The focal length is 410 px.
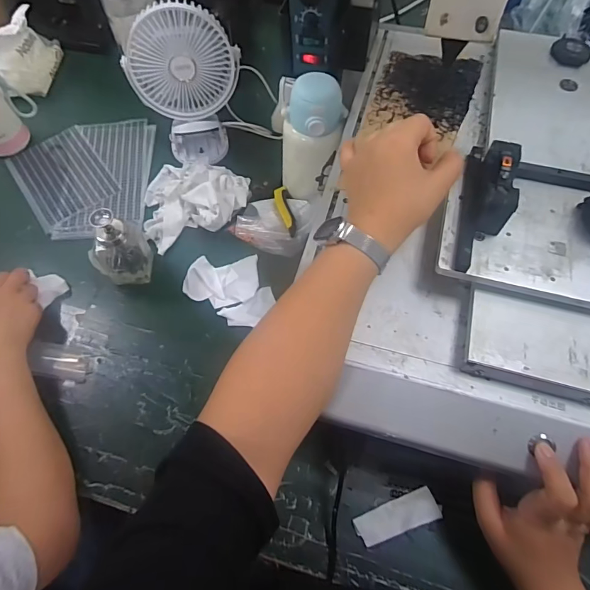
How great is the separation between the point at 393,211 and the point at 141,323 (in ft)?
1.24

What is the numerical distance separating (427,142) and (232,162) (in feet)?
1.56

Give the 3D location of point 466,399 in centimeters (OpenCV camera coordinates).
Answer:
(14.9, 9.1, 35.5)

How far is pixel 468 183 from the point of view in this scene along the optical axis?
40.6 centimetres

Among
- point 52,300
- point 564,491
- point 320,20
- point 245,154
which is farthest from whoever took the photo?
point 245,154

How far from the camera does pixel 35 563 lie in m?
0.37

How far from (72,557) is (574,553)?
469 millimetres

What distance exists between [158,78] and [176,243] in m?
0.25

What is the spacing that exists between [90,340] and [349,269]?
1.244 ft

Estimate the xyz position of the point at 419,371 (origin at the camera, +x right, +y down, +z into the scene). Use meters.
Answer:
(0.112, 0.068, 0.365)

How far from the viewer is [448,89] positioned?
0.38 metres

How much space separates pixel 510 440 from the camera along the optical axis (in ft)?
1.15

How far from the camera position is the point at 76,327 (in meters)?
0.54

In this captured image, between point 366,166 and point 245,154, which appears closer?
point 366,166

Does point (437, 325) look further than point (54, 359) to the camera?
No

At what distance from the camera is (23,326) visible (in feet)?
1.59

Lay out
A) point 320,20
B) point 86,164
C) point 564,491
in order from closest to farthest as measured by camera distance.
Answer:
point 564,491 → point 320,20 → point 86,164

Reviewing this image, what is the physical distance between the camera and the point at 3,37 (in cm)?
68.7

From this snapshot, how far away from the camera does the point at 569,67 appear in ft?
1.70

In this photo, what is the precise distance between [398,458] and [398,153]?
32.0cm

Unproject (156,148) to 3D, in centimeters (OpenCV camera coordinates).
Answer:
(-23.4, -24.7, 68.5)

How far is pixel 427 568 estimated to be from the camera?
0.42 m

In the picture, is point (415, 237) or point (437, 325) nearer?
point (437, 325)
